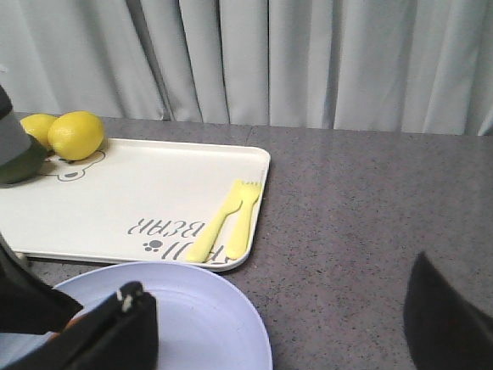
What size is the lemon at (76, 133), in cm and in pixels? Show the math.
Real size ≈ 6.7 cm
Endpoints: (76, 111), (76, 159)
Size in pixels = 159 − 111 = 48 px
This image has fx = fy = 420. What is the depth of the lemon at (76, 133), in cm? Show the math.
Distance from the camera = focal length × real size / size in pixels = 420 × 6.7 / 48 = 58.6 cm
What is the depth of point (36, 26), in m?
0.680
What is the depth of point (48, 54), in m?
0.705
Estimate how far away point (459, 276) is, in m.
0.424
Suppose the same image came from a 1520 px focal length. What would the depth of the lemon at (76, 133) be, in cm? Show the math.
Distance from the camera = focal length × real size / size in pixels = 1520 × 6.7 / 48 = 212.2 cm
